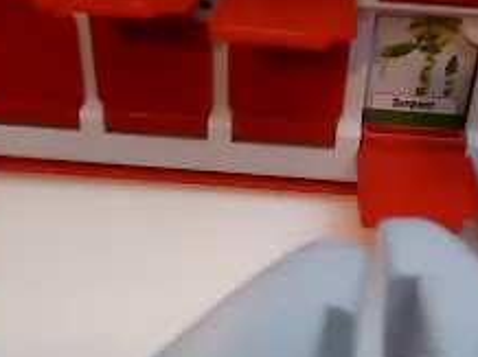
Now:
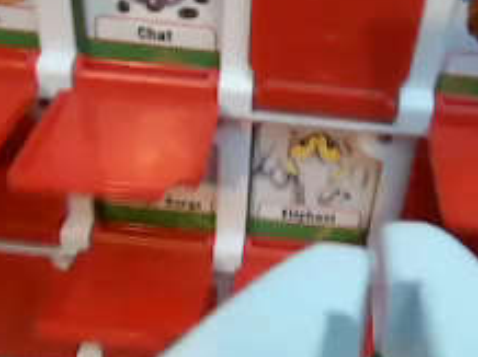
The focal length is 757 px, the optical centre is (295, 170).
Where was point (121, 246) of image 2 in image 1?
out of view
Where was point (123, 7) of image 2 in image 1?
out of view
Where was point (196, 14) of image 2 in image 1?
out of view
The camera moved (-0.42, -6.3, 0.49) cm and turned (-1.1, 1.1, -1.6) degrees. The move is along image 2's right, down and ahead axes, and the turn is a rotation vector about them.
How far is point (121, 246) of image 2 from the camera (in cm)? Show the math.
In image 1: out of view, so can't triangulate
Estimated depth ≈ 15.5 cm
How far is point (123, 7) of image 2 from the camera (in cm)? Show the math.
In image 1: out of view, so can't triangulate
Estimated depth ≈ 13.1 cm
